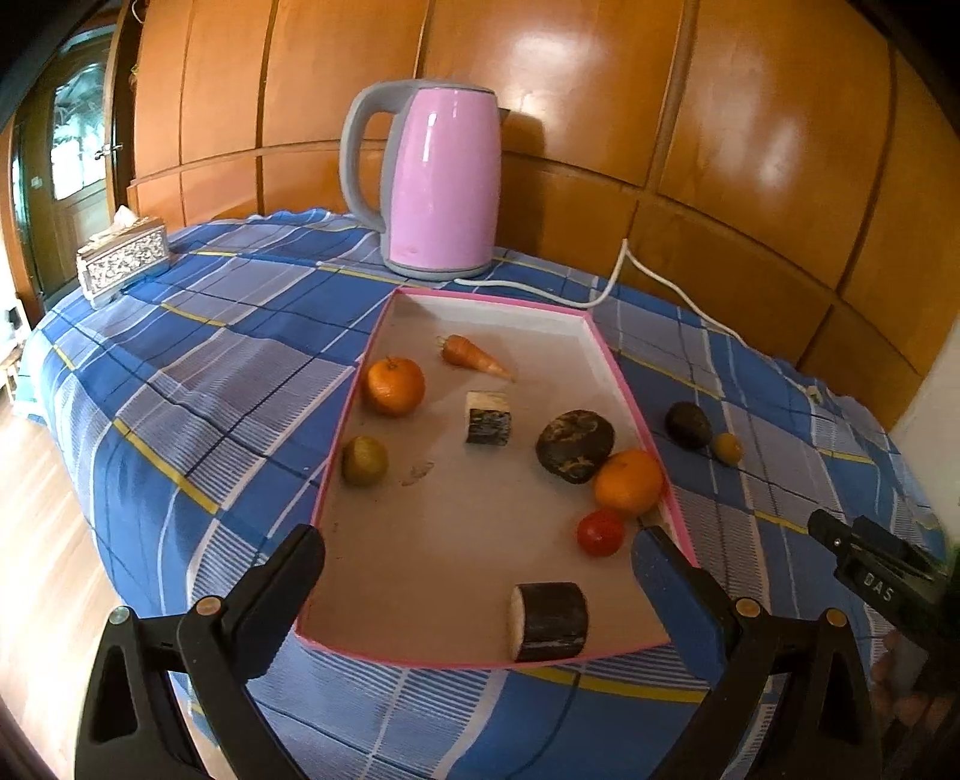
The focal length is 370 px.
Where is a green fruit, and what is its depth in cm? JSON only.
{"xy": [365, 456], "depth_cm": 18.4}
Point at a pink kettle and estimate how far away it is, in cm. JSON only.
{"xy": [435, 220], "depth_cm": 36.2}
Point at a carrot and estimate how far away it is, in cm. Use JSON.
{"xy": [458, 350], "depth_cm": 27.9}
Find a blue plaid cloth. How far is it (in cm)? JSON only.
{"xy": [191, 402], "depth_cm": 21.9}
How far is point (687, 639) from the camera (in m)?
0.066
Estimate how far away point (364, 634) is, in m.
0.139
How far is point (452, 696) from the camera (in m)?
0.130
